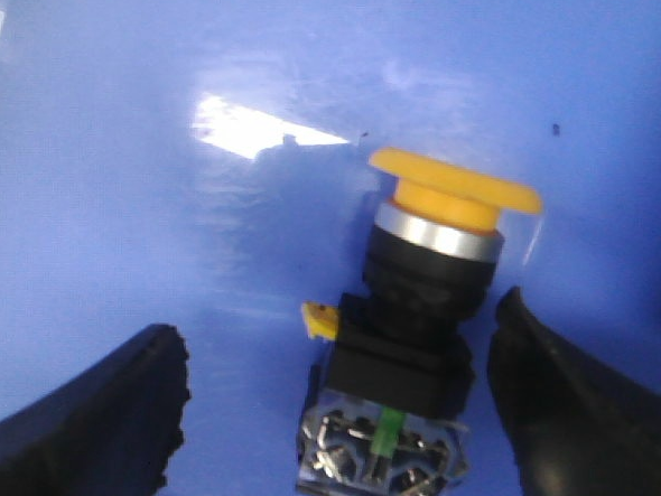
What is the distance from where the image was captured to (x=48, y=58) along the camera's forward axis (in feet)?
0.46

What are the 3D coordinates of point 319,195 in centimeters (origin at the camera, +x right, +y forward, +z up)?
(-0.3, 14.3, 1.4)

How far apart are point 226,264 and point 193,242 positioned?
1.0 centimetres

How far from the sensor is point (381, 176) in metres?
0.14

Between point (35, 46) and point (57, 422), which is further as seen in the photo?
point (35, 46)

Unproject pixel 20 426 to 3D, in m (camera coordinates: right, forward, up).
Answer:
(-0.040, 0.073, -0.023)

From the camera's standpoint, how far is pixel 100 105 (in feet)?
0.46

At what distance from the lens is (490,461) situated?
0.494 ft

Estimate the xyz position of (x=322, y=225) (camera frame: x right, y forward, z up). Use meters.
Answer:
(-0.002, 0.143, 0.006)

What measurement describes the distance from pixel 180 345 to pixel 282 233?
43 millimetres

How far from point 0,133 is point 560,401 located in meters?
0.14

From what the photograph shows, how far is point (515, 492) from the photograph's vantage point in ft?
0.50

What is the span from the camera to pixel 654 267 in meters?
0.14

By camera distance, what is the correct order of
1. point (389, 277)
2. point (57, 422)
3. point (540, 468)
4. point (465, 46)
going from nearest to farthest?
point (57, 422) → point (540, 468) → point (389, 277) → point (465, 46)

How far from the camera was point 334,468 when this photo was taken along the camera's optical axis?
0.403ft

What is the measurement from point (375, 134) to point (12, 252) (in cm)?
9.9

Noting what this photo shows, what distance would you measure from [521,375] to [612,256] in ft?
0.19

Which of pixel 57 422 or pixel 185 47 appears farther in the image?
pixel 185 47

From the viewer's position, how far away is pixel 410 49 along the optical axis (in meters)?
0.14

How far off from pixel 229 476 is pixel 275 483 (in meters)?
0.01

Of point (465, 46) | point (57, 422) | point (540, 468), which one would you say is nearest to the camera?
point (57, 422)

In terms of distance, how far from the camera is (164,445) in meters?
0.11

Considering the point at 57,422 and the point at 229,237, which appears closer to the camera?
the point at 57,422
